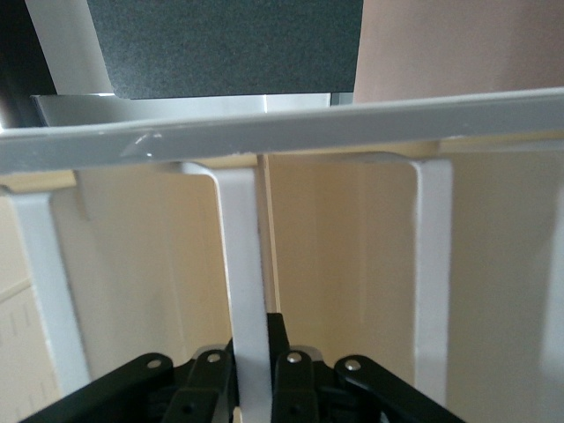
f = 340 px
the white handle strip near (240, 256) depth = 4.4 in.
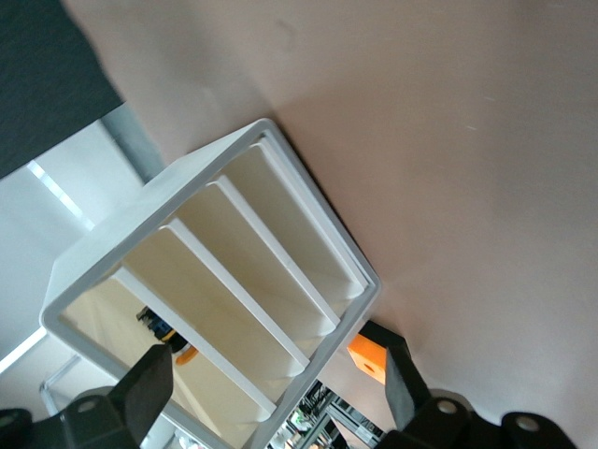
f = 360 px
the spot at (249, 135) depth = 15.2 in.
